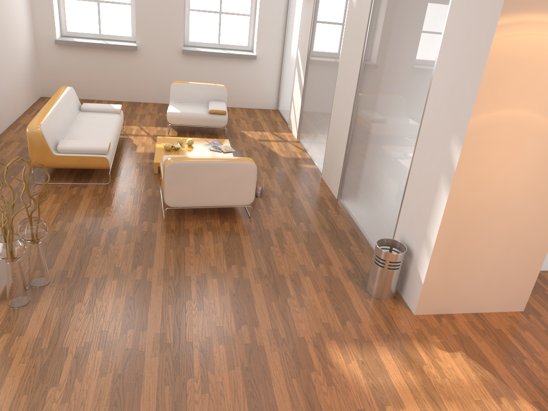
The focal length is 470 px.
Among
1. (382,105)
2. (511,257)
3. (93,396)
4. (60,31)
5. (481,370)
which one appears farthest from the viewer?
(60,31)

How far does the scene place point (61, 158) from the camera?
5.17 m

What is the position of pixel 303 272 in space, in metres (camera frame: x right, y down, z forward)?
(0.26, 0.59, 4.19)

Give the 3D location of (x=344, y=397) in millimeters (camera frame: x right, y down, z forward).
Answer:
(443, 1203, 2967)

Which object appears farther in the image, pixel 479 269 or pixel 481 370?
pixel 479 269

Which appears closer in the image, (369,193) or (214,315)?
(214,315)

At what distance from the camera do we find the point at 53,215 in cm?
465

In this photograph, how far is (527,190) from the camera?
344cm

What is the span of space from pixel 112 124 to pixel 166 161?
84.4 inches

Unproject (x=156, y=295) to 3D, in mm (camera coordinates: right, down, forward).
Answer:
(-914, 702, 3693)

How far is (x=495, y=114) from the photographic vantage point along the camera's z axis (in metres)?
3.12

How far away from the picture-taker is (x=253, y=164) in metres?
4.72

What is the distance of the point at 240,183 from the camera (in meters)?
4.77

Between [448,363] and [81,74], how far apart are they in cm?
763

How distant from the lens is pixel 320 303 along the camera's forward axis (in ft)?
12.5

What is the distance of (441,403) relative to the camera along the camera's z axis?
9.85ft

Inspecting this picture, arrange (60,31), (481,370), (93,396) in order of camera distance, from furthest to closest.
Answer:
(60,31) > (481,370) > (93,396)

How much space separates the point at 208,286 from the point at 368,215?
1.83m

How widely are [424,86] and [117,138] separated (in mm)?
4006

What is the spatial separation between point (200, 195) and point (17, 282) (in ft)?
6.10

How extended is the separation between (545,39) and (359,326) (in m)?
2.30

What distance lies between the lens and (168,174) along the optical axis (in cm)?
453
